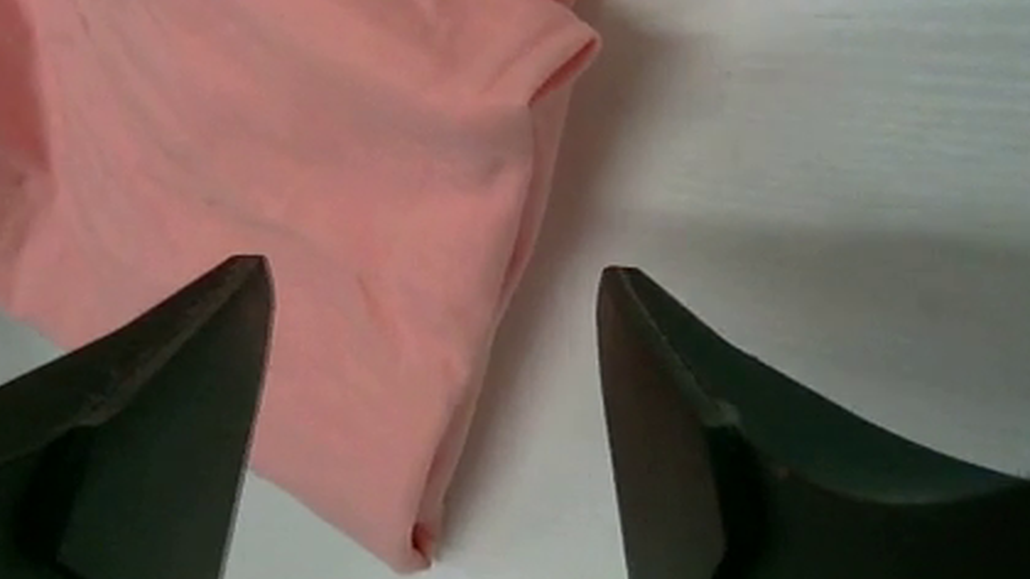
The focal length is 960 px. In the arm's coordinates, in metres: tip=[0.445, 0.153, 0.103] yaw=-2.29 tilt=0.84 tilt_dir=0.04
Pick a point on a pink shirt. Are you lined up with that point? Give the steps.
Pink shirt: at (278, 28)
Going straight down, the gripper lands at: (691, 156)
Gap right in the picture: about -0.092 m
Gap up in the picture: about 0.025 m
Picture right, in the arm's axes = (cos(yaw), sin(yaw)) = (cos(-2.29), sin(-2.29)) = (-0.659, -0.752)
Picture up, in the arm's axes = (-sin(yaw), cos(yaw)) = (0.752, -0.659)
Move = gap right * picture right + gap up * picture up = -0.092 * (-0.659, -0.752) + 0.025 * (0.752, -0.659) = (0.079, 0.053) m
New position = tip + move = (0.445, 0.153) + (0.079, 0.053) = (0.524, 0.206) m
Distance to move = sqrt(0.079^2 + 0.053^2) = 0.095 m
Lined up (within 0.02 m)? 0.095 >= 0.02, so no
